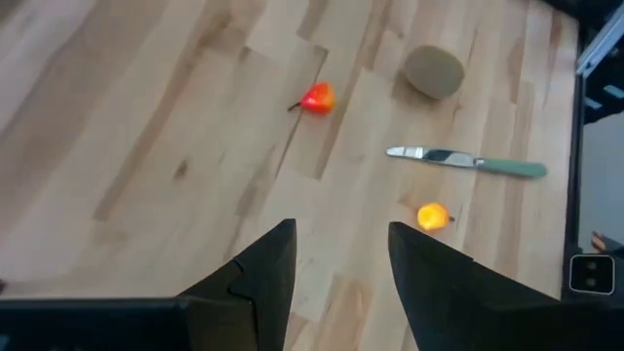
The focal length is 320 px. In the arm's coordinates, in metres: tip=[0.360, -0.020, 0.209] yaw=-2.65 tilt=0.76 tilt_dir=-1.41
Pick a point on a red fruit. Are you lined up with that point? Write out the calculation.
Red fruit: at (317, 97)
Spot straight below the gripper: (262, 273)
Offset right in the image: about 0.042 m
Offset up in the image: about 0.175 m
Image right, in the arm's axes = (cos(yaw), sin(yaw)) = (cos(-2.65), sin(-2.65)) = (-0.882, -0.472)
Image up, in the arm's axes = (-sin(yaw), cos(yaw)) = (0.472, -0.882)
Move = offset right * image right + offset up * image up = 0.042 * (-0.882, -0.472) + 0.175 * (0.472, -0.882) = (0.046, -0.174) m
Target = tip + move = (0.360, -0.020) + (0.046, -0.174) = (0.406, -0.194) m
Distance to move = sqrt(0.046^2 + (-0.174)^2) = 0.180 m
Lined up (within 0.02 m)? 0.180 >= 0.02, so no
